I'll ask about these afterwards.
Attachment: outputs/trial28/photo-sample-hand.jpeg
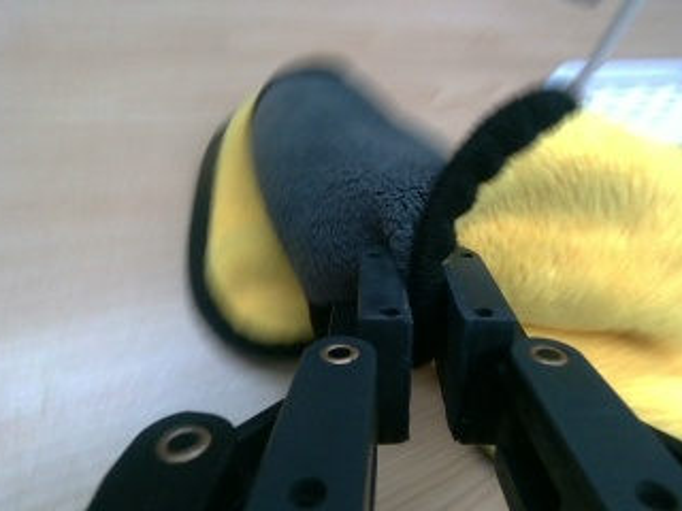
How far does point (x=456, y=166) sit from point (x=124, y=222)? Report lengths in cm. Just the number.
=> 15.4
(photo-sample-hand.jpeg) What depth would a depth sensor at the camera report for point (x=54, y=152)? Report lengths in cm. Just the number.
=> 21.6
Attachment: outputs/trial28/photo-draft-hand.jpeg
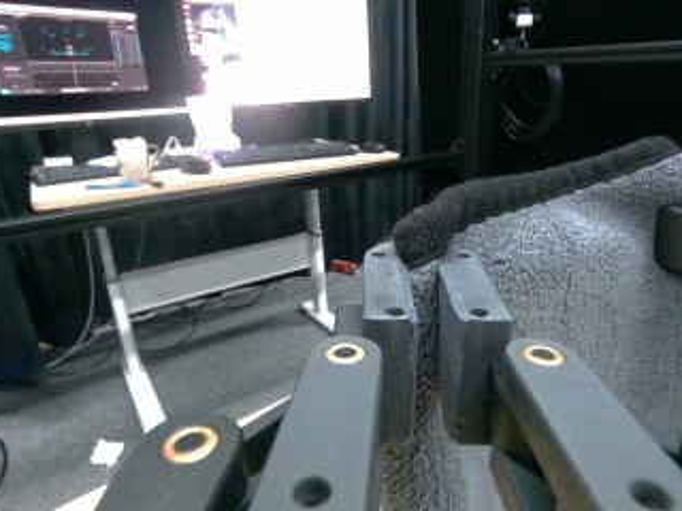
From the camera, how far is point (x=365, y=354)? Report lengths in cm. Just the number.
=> 7.2
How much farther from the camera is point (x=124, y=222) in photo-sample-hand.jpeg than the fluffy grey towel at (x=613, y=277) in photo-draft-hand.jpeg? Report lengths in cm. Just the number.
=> 5.1
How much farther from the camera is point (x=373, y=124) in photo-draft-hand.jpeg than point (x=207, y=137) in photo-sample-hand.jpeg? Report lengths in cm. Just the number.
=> 212.3
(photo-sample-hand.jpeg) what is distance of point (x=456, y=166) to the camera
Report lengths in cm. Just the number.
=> 9.4
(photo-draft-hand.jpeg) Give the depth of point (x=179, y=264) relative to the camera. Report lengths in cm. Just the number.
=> 165.4
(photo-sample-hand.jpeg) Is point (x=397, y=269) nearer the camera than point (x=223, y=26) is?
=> Yes.
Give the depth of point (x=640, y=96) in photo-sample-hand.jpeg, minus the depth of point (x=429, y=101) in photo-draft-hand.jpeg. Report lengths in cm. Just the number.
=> -117.3
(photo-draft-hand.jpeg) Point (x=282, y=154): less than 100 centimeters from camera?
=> No.
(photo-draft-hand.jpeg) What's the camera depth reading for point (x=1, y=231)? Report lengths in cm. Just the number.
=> 88.4
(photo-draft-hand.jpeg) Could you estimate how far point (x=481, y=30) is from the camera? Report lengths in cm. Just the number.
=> 132.2
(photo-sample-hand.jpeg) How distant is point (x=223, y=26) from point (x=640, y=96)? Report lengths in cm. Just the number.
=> 29.8
